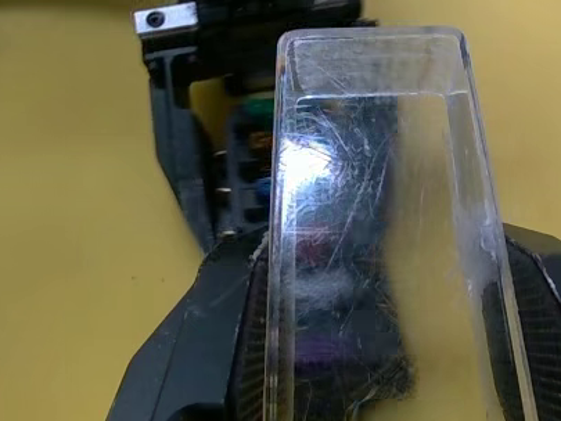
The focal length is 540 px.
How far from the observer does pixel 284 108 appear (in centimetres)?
10.5

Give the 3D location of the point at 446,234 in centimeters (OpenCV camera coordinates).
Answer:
(2.9, 0.4, 9.2)

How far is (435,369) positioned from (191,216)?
3.92 inches

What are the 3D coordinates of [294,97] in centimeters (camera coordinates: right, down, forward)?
(0.3, -2.2, 10.6)

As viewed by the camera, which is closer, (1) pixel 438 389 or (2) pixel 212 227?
(1) pixel 438 389

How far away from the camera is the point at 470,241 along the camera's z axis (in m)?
0.089

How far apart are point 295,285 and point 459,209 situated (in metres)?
0.032

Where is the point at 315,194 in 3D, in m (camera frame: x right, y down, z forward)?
(0.006, -0.003, 0.096)

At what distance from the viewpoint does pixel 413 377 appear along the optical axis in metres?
0.084

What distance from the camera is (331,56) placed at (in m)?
0.103

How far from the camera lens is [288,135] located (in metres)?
0.102

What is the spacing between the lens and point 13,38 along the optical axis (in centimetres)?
22.9

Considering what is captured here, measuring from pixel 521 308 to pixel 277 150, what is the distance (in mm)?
50

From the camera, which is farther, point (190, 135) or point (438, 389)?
point (190, 135)

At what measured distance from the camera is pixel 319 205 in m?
0.095

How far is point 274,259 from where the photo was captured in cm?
8.8

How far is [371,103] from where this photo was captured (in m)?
0.104

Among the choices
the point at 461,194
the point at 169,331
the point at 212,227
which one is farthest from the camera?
the point at 212,227

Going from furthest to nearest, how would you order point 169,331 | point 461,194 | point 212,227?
point 212,227, point 461,194, point 169,331

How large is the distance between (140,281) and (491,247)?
109 mm

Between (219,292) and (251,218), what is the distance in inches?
3.51
